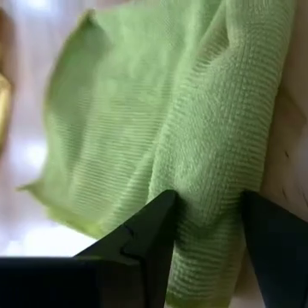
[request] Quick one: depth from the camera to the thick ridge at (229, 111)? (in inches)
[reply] about 4.2 inches
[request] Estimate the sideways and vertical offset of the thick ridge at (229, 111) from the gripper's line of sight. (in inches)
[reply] right by 0.2 inches, then up by 1.4 inches
